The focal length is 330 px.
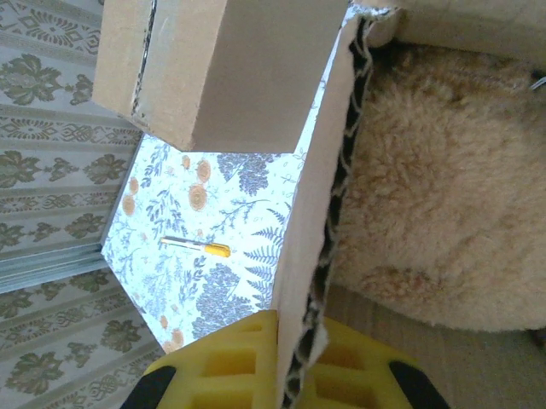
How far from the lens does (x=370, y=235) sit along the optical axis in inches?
6.05

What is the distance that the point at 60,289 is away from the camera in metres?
0.63

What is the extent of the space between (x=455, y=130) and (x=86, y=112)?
50.9 centimetres

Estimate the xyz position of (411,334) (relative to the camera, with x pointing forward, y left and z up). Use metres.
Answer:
(0.167, -0.069, -0.066)

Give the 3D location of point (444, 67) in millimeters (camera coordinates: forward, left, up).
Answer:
(125, -64, 52)

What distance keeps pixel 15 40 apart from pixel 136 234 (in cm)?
32.3

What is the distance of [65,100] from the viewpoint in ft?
1.49

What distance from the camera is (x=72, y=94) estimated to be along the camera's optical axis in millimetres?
453

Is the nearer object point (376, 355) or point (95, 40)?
point (376, 355)

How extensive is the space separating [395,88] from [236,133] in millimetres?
174

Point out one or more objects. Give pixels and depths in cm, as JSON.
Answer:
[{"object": "yellow-capped pen", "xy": [198, 245], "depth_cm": 47.9}, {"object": "fluffy beige plush", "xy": [435, 188], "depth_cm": 14.2}]

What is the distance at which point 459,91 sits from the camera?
12.8 centimetres

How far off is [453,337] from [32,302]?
26.54 inches

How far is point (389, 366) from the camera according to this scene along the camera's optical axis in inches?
2.41

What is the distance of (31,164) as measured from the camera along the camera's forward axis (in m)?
0.49

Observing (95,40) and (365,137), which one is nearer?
(365,137)

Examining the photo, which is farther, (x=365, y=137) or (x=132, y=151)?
(x=132, y=151)

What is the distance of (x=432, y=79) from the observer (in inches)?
5.00
